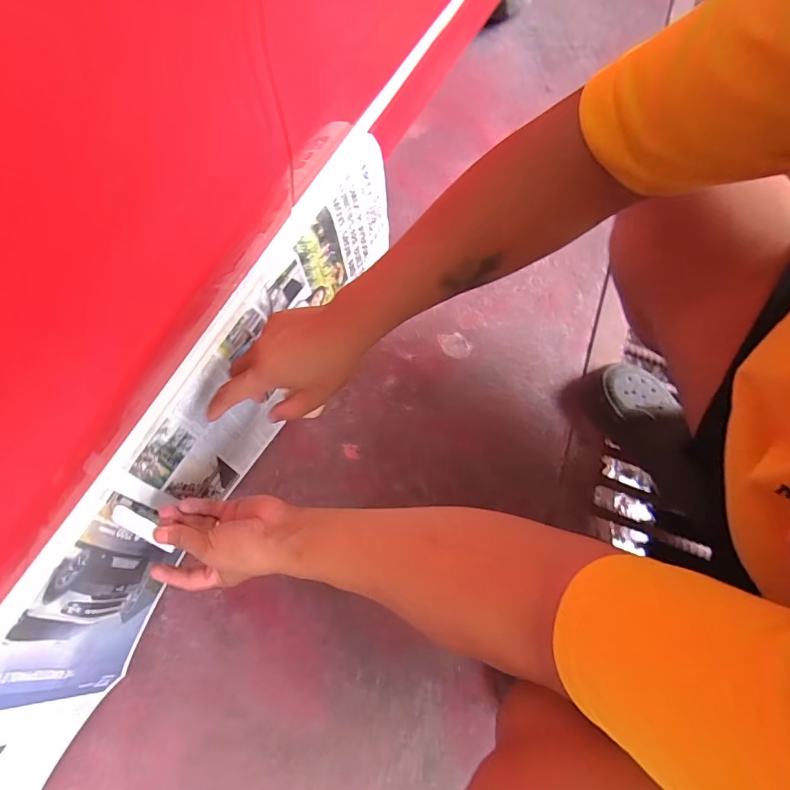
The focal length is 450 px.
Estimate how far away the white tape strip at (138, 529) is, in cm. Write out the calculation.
Edge pixels: (111, 511), (174, 548)
Actual size: about 7.1 cm
Size in pixels = sqrt((174 - 111)^2 + (548 - 511)^2) = 73 px
Depth = focal length * actual size / size in pixels = 450 * 7.1 / 73 = 43.8 cm
